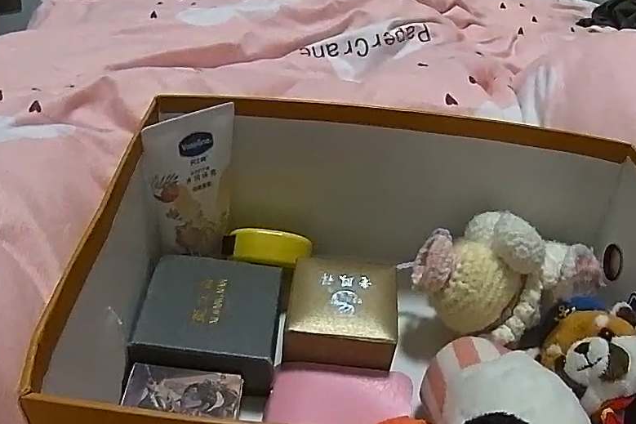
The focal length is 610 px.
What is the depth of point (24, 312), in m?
0.27
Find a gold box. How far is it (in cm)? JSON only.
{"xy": [343, 311], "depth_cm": 31.5}
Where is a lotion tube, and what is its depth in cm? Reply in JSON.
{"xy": [188, 189], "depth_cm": 34.2}
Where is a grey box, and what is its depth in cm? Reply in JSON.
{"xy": [208, 314], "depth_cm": 32.1}
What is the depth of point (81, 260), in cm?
24.0
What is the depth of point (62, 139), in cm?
40.8
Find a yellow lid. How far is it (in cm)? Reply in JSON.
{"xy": [269, 245], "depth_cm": 35.3}
